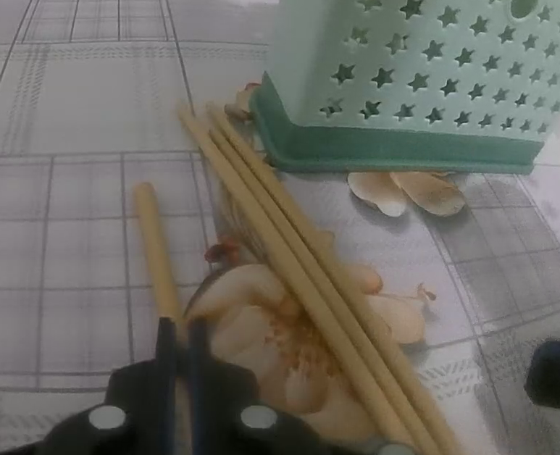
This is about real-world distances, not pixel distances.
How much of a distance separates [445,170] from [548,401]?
13.2cm

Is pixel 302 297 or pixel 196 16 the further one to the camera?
pixel 196 16

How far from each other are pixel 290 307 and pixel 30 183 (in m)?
0.110

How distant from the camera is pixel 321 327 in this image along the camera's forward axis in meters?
0.147

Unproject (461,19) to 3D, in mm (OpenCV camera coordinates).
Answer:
(77, -80, 155)

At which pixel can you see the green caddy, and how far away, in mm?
(434,51), 165 mm

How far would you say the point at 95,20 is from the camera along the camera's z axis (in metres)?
0.246

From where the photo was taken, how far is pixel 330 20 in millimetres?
143

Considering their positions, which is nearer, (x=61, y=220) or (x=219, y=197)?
(x=61, y=220)

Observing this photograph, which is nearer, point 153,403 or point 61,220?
point 153,403

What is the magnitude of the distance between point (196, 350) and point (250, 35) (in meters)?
0.229

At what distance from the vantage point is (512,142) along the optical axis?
23.1 cm

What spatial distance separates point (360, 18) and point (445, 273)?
0.355ft

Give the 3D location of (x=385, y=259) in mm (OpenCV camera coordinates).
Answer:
(44, 13, 179)

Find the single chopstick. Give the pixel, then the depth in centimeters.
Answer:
(155,247), 15.0 centimeters

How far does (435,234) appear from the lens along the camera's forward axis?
19.7 centimetres

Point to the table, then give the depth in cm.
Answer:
(8, 225), 13.9 cm

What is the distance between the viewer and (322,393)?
0.446 ft

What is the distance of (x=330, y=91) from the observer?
0.170 m

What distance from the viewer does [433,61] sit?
17.0 centimetres
